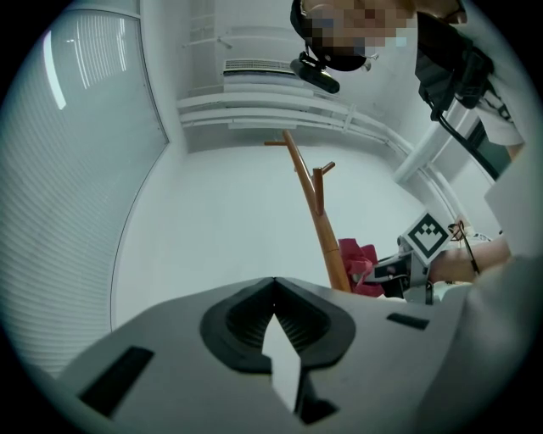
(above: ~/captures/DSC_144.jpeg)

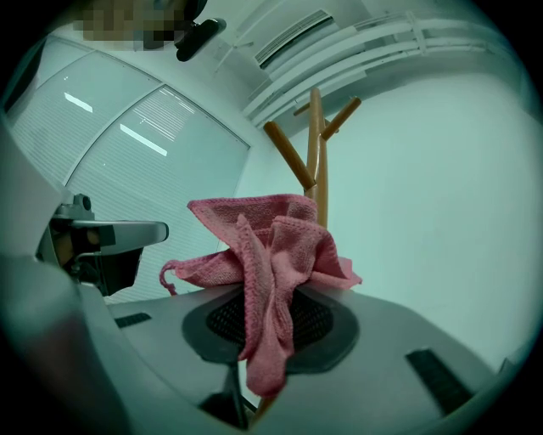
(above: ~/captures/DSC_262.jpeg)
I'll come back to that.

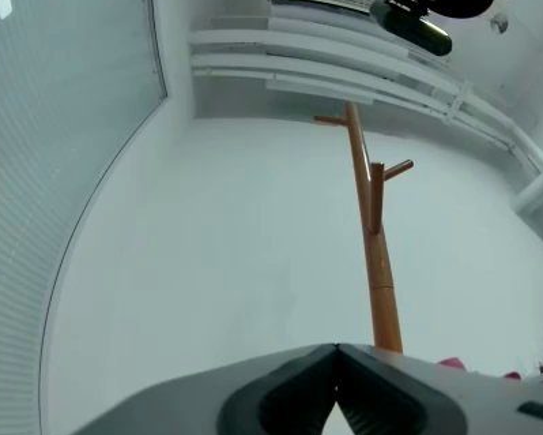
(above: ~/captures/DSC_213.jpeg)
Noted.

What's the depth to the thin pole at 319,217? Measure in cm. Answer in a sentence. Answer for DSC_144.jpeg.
I'd say 24.2 cm.
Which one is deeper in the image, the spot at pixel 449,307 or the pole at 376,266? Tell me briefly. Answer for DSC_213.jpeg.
Looks like the spot at pixel 449,307.
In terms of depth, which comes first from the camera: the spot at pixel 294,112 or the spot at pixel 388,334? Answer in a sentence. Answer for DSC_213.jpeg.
The spot at pixel 388,334 is closer to the camera.
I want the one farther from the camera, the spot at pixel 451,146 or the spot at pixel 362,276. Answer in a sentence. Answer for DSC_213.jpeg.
The spot at pixel 451,146 is farther.
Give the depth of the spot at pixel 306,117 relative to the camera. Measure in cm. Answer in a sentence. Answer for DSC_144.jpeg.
I'd say 108.8 cm.
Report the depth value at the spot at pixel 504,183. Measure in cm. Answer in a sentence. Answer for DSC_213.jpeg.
The spot at pixel 504,183 sits about 106.7 cm away.
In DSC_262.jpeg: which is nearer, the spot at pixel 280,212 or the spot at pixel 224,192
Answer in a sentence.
It looks like the spot at pixel 280,212 is nearer.
